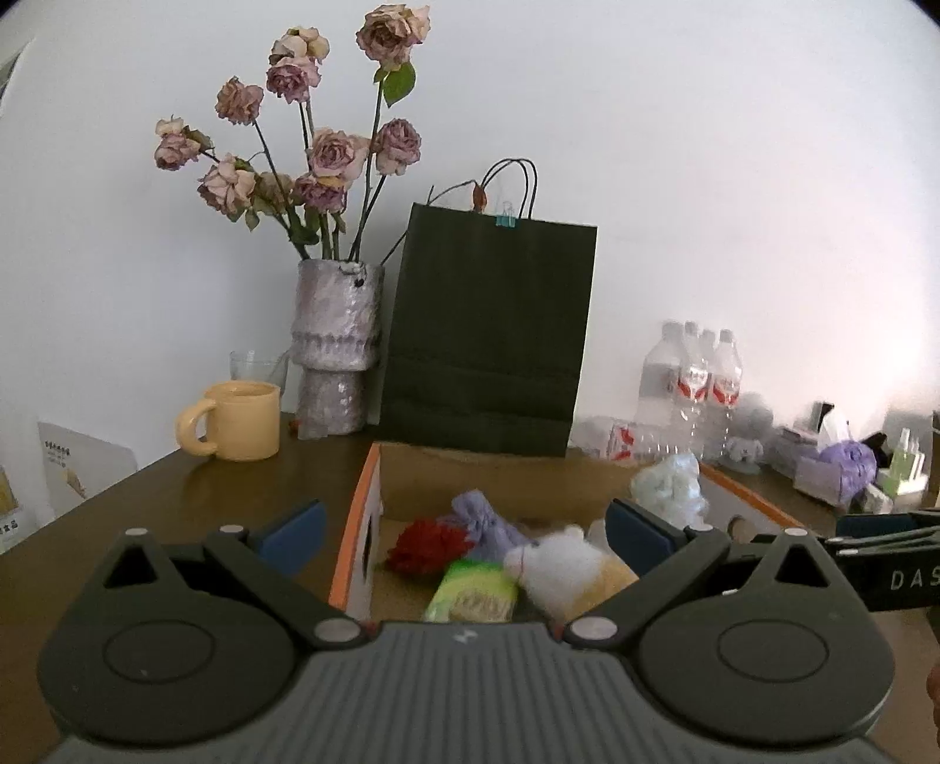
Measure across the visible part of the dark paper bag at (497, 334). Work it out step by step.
Actual span ~ 25.1 cm
Endpoints: (392, 321), (583, 345)
Apparent span = sqrt((583 - 392)**2 + (345 - 321)**2) = 193 px
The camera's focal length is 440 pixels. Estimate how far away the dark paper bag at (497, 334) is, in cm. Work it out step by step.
Distance from the camera = focal length * actual span / apparent span = 440 * 25.1 / 193 = 57.2 cm
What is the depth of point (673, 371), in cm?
65.9
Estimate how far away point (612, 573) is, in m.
0.208
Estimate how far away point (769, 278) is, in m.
0.641
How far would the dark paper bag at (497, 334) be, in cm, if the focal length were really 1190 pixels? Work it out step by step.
Distance from the camera = focal length * actual span / apparent span = 1190 * 25.1 / 193 = 154.8 cm
